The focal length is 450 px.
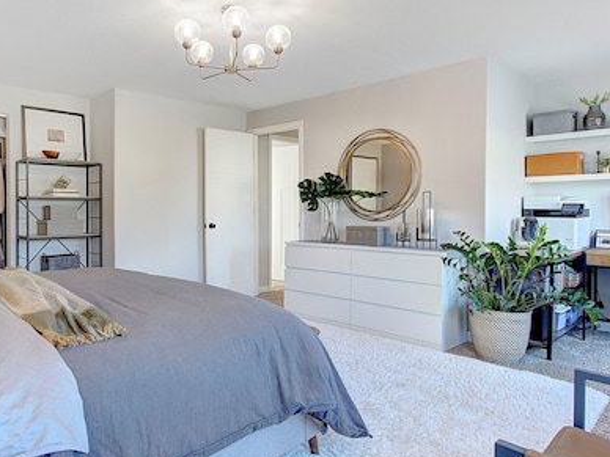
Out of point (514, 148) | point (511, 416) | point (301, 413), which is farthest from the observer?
point (514, 148)

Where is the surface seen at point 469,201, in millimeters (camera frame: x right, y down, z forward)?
(1316, -222, 3971)

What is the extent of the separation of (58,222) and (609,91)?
5.10 metres

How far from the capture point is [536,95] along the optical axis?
4663 millimetres

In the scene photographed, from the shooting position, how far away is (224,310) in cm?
184

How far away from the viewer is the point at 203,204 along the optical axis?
505 cm

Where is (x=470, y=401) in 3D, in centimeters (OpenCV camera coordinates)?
(90, 97, 272)

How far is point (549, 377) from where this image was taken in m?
3.18

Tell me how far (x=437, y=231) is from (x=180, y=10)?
2.78 metres

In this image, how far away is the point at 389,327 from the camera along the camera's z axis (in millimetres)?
3911

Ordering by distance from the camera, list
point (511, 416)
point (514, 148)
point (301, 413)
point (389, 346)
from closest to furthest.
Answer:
point (301, 413), point (511, 416), point (389, 346), point (514, 148)

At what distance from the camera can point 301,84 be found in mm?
4385

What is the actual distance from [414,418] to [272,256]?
14.6ft

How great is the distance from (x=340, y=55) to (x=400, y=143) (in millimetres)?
1105

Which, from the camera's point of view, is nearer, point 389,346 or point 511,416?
point 511,416

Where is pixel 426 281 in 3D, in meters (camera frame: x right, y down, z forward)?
(0.92, 0.42, 3.71)

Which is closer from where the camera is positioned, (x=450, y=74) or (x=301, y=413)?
(x=301, y=413)

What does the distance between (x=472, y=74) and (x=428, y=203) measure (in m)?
1.09

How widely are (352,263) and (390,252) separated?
1.25 ft

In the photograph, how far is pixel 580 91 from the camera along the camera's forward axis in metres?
4.45

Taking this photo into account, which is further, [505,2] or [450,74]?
[450,74]

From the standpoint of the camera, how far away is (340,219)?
4860 mm

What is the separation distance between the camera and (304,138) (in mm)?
5021
